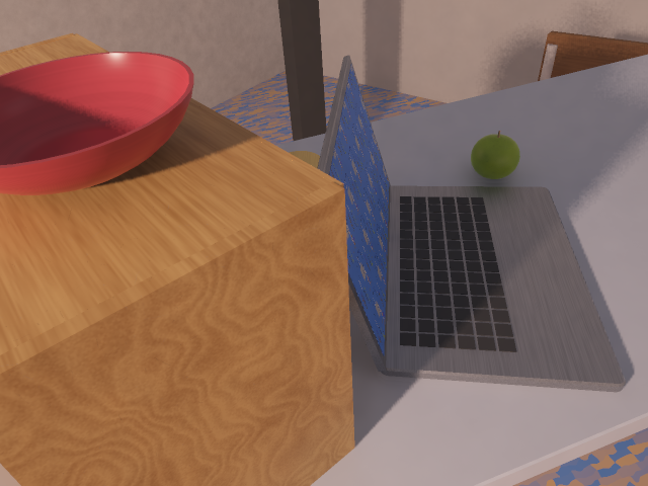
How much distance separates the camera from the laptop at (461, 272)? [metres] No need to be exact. 0.59 m.
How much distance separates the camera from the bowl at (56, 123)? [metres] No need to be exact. 0.34 m.
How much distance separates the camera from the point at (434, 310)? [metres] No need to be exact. 0.54 m.
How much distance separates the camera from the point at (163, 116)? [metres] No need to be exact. 0.26 m.
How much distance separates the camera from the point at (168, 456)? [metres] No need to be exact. 0.28 m.
